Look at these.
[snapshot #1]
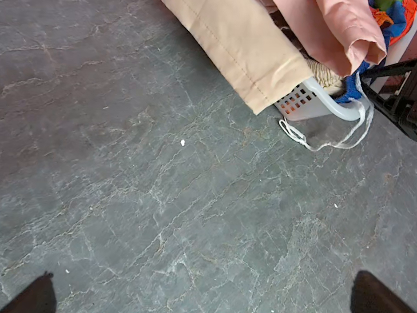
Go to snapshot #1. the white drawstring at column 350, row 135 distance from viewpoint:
489 mm
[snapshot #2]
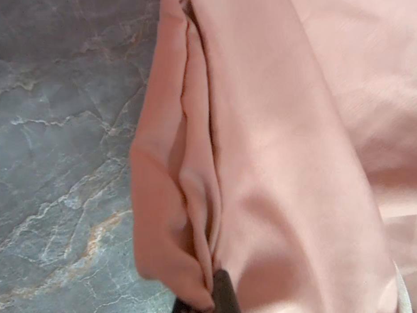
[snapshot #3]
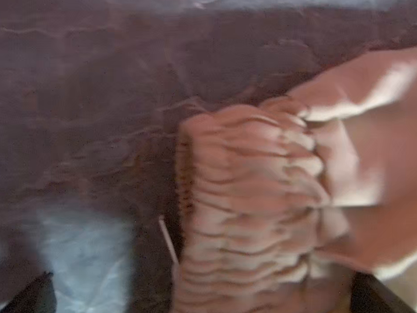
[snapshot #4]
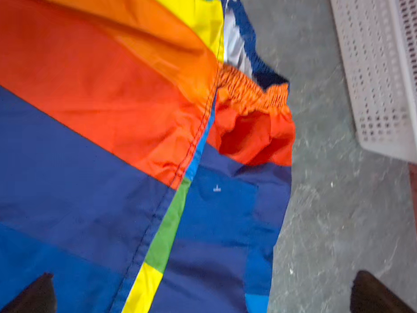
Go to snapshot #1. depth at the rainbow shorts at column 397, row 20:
410 mm
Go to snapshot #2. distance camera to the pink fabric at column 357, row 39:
156 mm
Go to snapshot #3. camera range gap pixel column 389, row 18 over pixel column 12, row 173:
54 mm
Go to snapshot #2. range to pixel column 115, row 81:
173 mm
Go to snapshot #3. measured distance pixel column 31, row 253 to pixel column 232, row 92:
90 mm
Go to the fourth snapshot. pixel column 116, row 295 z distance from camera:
218 mm
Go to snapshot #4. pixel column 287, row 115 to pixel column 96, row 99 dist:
235 mm
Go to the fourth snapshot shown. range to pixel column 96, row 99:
212 mm
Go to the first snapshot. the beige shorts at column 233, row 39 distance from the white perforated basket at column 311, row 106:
136 mm
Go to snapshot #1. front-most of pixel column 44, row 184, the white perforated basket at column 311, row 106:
pixel column 44, row 184
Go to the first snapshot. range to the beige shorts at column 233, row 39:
338 mm
